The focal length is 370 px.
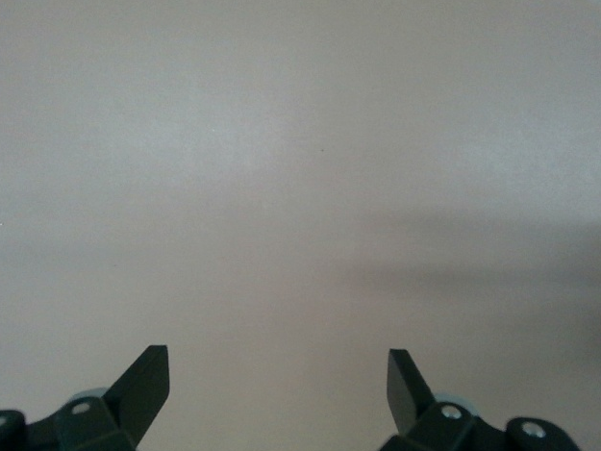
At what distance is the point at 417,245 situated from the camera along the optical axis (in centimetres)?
56.5

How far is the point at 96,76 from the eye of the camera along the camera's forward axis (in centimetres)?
56.6

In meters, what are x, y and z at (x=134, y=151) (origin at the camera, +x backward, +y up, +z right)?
(-0.575, 0.114, -0.257)

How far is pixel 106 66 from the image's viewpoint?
1.849 feet

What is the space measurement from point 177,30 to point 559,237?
25.45 inches

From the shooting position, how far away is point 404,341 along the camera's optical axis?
1.909 ft

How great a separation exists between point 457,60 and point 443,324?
1.293ft

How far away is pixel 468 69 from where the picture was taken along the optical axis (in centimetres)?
53.3

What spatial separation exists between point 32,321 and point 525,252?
798 millimetres

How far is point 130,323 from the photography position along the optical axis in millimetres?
607

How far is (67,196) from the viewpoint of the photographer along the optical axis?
0.589 meters

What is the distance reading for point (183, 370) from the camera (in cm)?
61.0

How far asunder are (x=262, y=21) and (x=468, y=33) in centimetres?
29.6

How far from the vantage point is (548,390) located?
22.64 inches

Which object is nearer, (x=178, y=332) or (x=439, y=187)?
(x=439, y=187)

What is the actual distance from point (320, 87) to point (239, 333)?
39.9 centimetres

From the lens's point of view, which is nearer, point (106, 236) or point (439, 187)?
point (439, 187)

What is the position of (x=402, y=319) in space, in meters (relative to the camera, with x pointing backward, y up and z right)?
(-0.578, -0.147, 0.159)

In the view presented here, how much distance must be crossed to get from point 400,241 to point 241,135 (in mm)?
289

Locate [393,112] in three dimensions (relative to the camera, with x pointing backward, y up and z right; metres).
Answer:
(-0.546, 0.165, 0.137)
